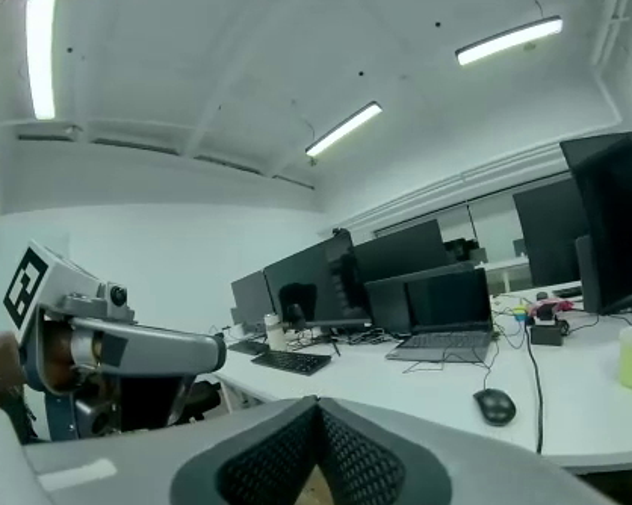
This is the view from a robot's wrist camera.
Between the point at (241,221) and the point at (204,303), which is nearer the lens?
point at (204,303)
What is the depth value of the point at (130,271), in meters?
2.16
I need to know which of the point at (443,132) and the point at (390,186) is farther from the camera.
point at (390,186)
